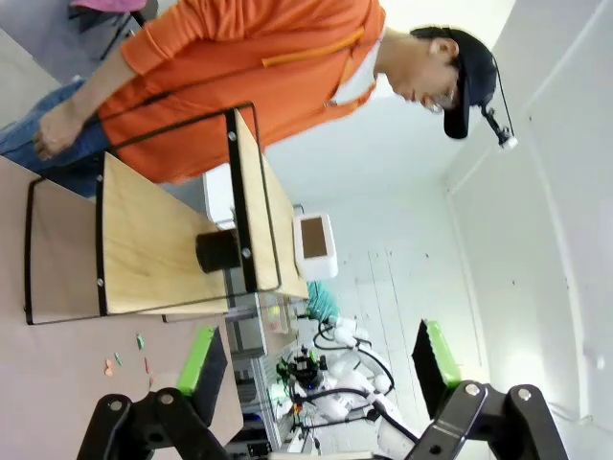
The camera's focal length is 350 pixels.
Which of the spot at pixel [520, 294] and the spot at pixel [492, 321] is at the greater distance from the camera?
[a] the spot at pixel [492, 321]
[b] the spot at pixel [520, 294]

[a]

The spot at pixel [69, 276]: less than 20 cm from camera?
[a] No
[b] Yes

[a]

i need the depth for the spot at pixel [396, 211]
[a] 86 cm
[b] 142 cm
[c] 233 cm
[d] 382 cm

[d]

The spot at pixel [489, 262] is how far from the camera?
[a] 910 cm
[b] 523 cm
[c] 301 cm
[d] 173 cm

[c]

